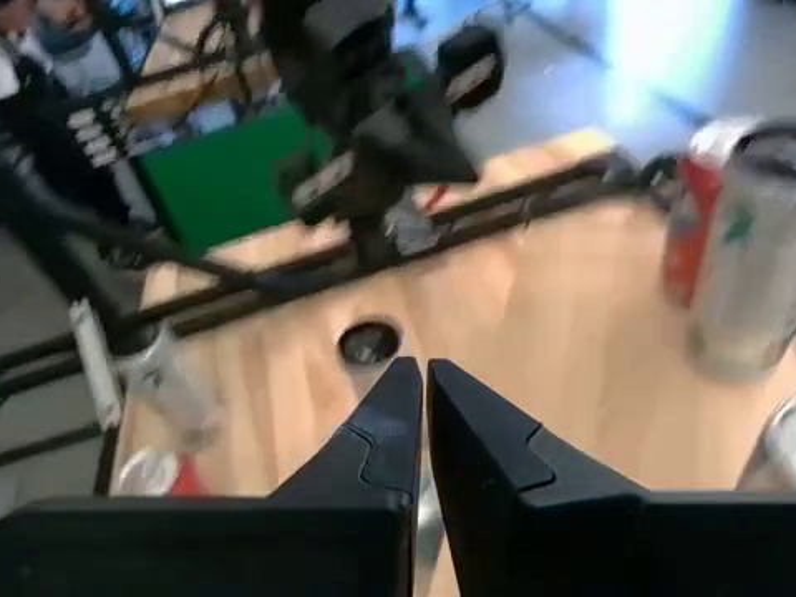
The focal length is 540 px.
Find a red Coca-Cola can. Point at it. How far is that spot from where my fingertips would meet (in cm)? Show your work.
Where the fingertips would meet: pixel (433, 384), depth ≈ 10.9 cm
Red Coca-Cola can: pixel (700, 171), depth ≈ 32.7 cm
Ahead = object depth - fingertip depth = 32.7 - 10.9 = 21.8 cm
Right of the fingertips ≈ 18.5 cm
Down from the fingertips ≈ -9.3 cm
Total distance = sqrt(ahead^2 + right^2 + down^2) = sqrt(21.8^2 + 18.5^2 + (-9.3)^2) = 30.1 cm
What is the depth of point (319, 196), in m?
0.360
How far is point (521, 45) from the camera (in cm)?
335.5
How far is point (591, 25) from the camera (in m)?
3.308
